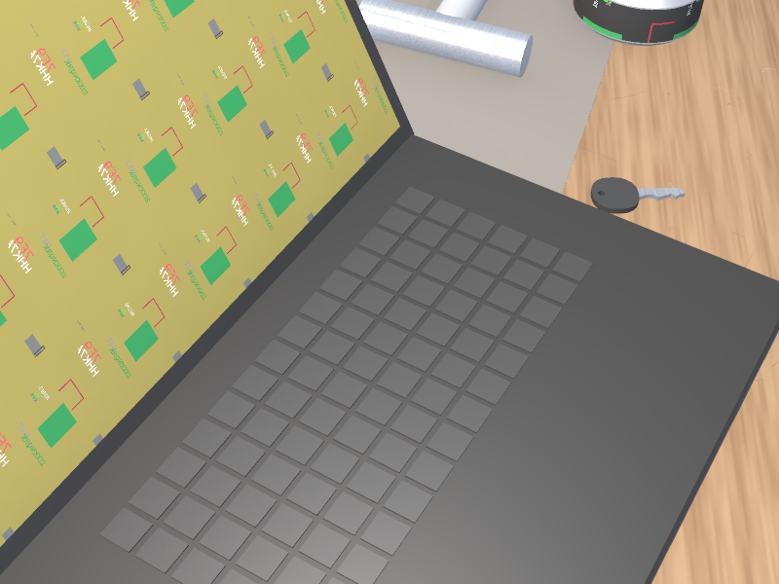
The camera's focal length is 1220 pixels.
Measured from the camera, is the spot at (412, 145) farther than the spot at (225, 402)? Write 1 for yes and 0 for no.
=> 1
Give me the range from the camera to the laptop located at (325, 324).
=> 60.4 cm
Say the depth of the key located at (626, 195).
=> 69.1 cm
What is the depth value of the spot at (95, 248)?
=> 53.8 cm
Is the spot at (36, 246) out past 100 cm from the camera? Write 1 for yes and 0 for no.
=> 0
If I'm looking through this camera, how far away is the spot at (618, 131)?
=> 73.6 cm
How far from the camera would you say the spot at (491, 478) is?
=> 54.4 cm
